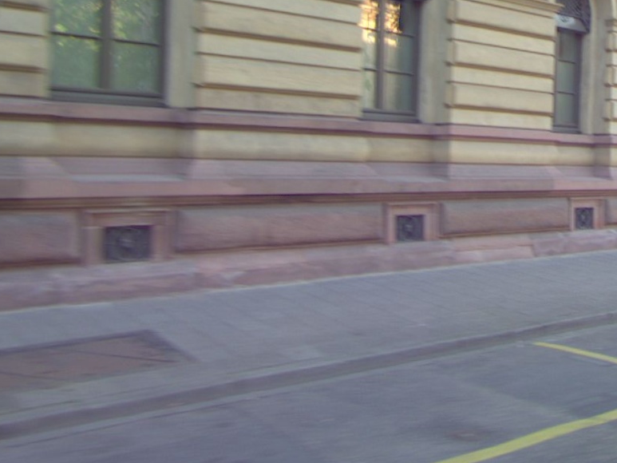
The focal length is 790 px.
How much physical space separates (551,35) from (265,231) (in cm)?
533

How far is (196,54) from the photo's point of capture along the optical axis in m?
8.34

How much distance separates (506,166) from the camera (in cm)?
1065

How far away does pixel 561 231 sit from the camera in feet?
37.0

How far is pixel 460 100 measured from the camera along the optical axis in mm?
10191

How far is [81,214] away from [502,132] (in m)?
5.48

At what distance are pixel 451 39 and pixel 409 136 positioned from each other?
1.36 metres

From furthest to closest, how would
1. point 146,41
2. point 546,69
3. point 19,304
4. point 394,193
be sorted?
point 546,69, point 394,193, point 146,41, point 19,304

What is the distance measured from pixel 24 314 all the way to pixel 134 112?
2.18 m

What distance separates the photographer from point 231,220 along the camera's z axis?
8.46 meters

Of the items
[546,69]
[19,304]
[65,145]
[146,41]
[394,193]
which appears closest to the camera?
[19,304]

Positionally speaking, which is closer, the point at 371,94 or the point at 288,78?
the point at 288,78

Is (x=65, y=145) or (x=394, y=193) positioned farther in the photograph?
(x=394, y=193)

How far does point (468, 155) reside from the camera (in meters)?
10.3

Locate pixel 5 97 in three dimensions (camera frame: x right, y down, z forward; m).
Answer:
(-2.53, -1.12, 7.39)

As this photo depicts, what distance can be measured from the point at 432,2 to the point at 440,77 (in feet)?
3.18

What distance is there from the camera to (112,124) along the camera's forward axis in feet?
27.1

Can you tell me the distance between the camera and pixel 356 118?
9263 millimetres

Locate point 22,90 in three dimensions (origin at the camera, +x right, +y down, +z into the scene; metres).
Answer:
(-2.46, -1.21, 7.57)

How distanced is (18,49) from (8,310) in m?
2.15

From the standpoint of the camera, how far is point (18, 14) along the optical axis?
746cm

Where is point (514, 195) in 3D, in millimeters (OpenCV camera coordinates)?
(2862, -471, 10756)

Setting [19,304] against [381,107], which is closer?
[19,304]
